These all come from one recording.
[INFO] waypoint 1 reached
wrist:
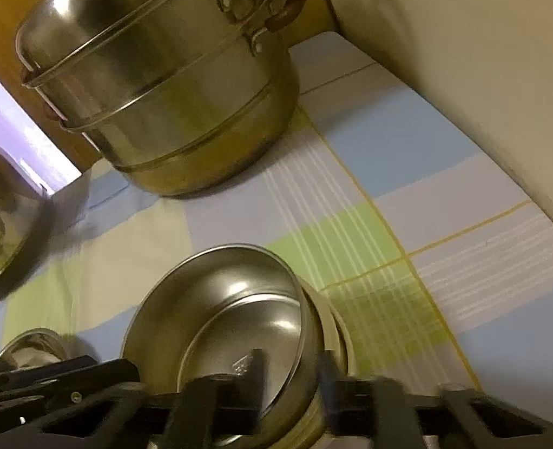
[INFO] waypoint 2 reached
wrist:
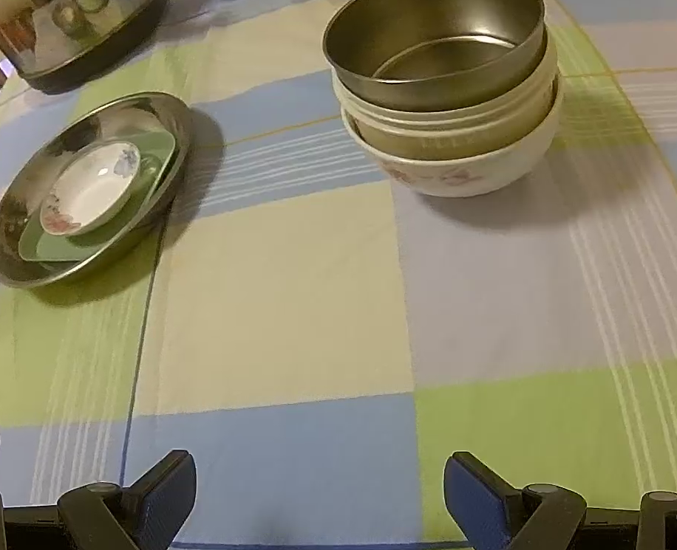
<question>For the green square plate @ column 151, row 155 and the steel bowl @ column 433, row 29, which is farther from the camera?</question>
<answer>I'd go with the green square plate.</answer>
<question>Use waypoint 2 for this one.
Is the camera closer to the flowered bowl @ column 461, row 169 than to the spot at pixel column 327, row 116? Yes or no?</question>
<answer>Yes</answer>
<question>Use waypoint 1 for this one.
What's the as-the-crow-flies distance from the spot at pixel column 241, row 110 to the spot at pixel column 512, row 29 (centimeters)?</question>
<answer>Approximately 26.1 cm.</answer>
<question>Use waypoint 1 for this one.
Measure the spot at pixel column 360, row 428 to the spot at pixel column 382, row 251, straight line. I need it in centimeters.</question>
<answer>approx 24.2 cm</answer>
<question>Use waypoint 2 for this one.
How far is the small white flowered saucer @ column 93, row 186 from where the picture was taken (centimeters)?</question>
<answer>45.9 cm.</answer>
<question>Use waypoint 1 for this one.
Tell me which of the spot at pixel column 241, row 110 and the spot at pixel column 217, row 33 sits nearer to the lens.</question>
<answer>Should be the spot at pixel column 217, row 33.</answer>
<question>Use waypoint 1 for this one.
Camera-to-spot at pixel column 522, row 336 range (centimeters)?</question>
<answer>About 22.8 cm from the camera.</answer>
